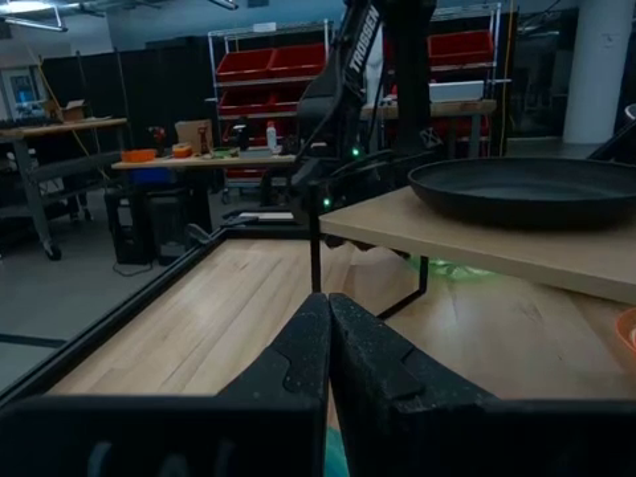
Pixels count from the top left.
Query: What's the camera's distance to the spot at pixel (248, 215)?
(a) 93 cm (b) 130 cm
Result: a
Query: How much distance separates the camera from the spot at pixel (443, 309)?
(a) 29 cm (b) 53 cm
Result: b
Query: what is distance of the spot at pixel (68, 166) to the camera
(a) 162 cm (b) 78 cm (c) 338 cm
Result: c
Query: the spot at pixel (32, 297) or the spot at pixel (264, 90) nearer to camera
(a) the spot at pixel (32, 297) (b) the spot at pixel (264, 90)
Result: a
Query: So how much further back is the spot at pixel (45, 194) than the spot at pixel (350, 256), then?
(a) 512 cm (b) 1759 cm (c) 949 cm (d) 276 cm
Result: d
Query: I'd like to know the distance between the spot at pixel (264, 90) and the spot at pixel (32, 297).
(a) 407 cm (b) 88 cm (c) 245 cm (d) 147 cm
Result: c
